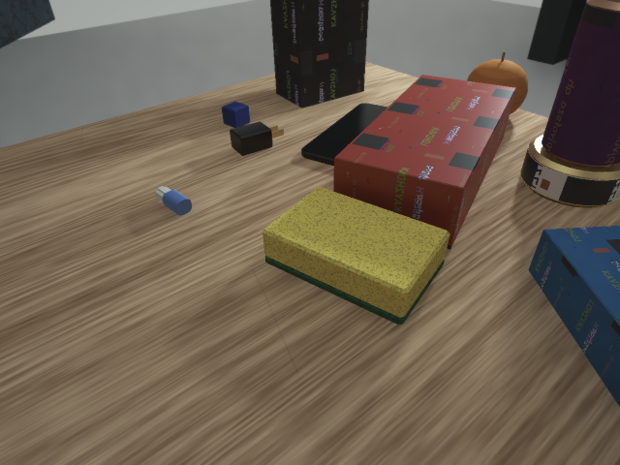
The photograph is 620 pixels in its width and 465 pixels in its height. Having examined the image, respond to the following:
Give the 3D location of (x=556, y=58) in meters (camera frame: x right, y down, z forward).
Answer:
(1.642, -1.158, 2.966)

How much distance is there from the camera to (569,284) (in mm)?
275

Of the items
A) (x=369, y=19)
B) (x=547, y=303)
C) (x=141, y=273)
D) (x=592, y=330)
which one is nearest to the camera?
(x=592, y=330)

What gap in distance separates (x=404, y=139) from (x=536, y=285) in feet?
0.500

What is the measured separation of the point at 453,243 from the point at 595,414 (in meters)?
0.149

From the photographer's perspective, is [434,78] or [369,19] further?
[369,19]

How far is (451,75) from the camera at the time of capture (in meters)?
2.863

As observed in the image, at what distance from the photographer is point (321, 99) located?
22.99 inches

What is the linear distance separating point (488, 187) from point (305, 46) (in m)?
0.275

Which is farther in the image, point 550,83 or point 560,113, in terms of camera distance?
point 550,83

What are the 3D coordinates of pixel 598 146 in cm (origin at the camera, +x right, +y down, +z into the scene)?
(22.8, -6.8, 35.3)

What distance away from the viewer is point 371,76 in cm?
67.0

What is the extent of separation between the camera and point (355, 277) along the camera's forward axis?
0.933ft

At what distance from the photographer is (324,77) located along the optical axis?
1.867ft

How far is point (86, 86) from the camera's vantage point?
2.827 meters

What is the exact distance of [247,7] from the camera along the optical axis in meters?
4.716

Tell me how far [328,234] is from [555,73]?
124.12 inches

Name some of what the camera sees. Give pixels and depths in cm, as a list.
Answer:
- box [427, 151]: 35.3 cm
- cube [235, 114]: 51.8 cm
